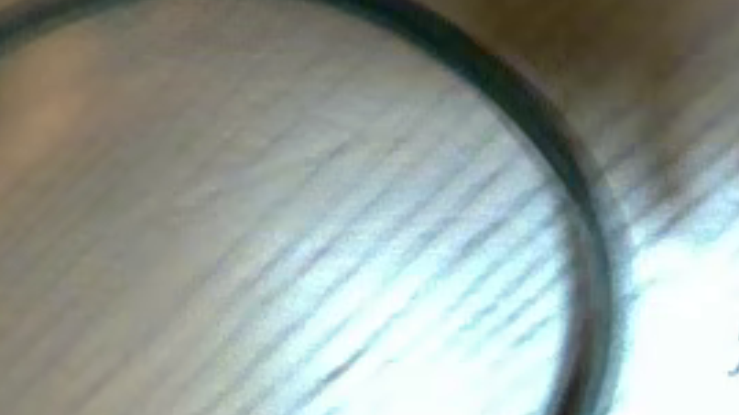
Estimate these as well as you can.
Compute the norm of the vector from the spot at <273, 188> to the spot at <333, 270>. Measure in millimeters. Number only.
14
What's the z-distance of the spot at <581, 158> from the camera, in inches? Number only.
4
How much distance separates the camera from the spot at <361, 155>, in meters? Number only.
0.11
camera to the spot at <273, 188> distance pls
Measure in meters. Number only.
0.11
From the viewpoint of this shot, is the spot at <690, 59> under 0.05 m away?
No
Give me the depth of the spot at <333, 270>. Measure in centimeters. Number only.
12
